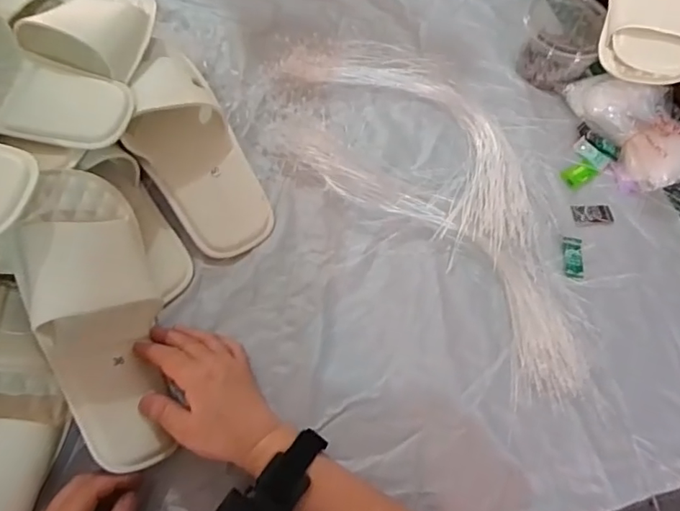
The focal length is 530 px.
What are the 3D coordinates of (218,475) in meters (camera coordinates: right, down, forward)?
(-0.107, 0.194, 0.489)

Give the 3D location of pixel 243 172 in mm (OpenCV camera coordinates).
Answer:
(-106, -93, 589)

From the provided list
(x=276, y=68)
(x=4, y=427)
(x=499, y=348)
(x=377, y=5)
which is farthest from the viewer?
(x=377, y=5)

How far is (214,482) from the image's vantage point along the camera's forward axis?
1.598 feet

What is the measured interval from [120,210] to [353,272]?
0.793ft

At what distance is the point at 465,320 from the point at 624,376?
0.544 feet

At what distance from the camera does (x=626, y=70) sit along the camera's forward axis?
56.5cm

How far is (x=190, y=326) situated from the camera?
0.545 metres

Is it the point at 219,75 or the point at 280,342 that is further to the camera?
the point at 219,75

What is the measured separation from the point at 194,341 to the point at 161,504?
138 millimetres

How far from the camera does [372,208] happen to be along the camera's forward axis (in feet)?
1.940

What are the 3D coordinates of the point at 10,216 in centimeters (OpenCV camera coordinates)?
(-25.8, -3.2, 42.7)

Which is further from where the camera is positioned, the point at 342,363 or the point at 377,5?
the point at 377,5

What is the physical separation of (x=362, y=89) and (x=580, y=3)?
0.295 m

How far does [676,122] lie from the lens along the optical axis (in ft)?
1.988

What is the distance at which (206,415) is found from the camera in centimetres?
44.5

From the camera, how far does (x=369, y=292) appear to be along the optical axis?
1.823 feet

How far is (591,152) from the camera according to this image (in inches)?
24.75

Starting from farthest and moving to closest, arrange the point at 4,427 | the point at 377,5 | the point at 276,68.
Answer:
the point at 377,5, the point at 276,68, the point at 4,427

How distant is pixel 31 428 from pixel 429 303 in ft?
1.230

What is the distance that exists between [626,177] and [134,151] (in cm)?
56.7

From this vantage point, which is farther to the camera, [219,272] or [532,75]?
[532,75]

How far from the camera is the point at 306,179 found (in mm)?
607
